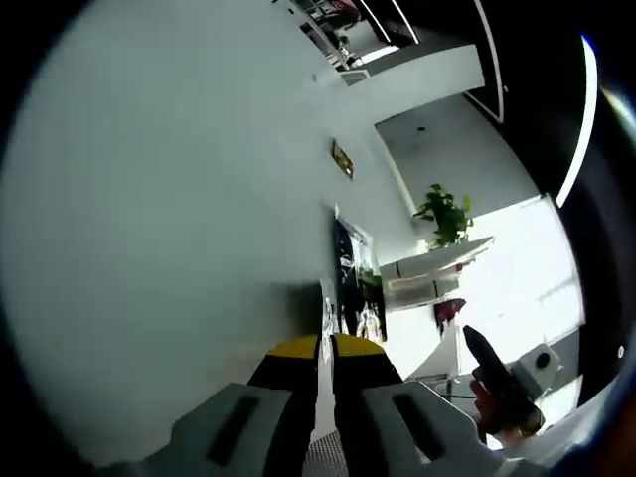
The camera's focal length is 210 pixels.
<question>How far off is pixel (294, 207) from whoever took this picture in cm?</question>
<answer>Approx. 18.0 cm</answer>
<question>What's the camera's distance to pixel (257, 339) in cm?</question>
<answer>Approx. 10.9 cm</answer>
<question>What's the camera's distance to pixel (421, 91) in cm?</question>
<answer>Approx. 216.0 cm</answer>
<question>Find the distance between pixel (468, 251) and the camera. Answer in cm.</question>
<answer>Approx. 23.5 cm</answer>
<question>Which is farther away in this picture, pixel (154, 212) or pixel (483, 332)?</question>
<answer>Pixel (483, 332)</answer>
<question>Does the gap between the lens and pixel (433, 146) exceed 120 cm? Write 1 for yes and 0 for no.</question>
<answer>1</answer>
